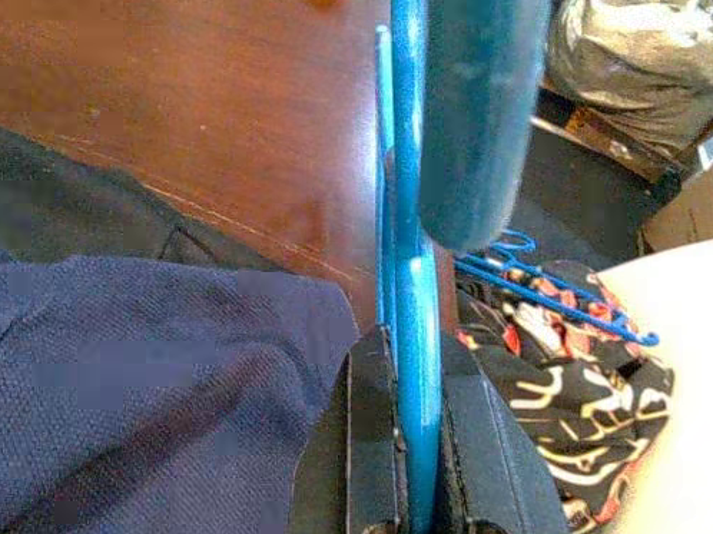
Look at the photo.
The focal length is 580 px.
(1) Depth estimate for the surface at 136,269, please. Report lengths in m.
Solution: 0.172m from the camera.
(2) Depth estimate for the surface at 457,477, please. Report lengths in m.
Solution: 0.071m from the camera.
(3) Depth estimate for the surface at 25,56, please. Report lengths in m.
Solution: 0.275m from the camera.
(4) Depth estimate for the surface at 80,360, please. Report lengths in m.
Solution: 0.142m from the camera.
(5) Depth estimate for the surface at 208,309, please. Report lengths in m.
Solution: 0.178m from the camera.
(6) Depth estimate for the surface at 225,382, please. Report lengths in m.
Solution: 0.161m from the camera.
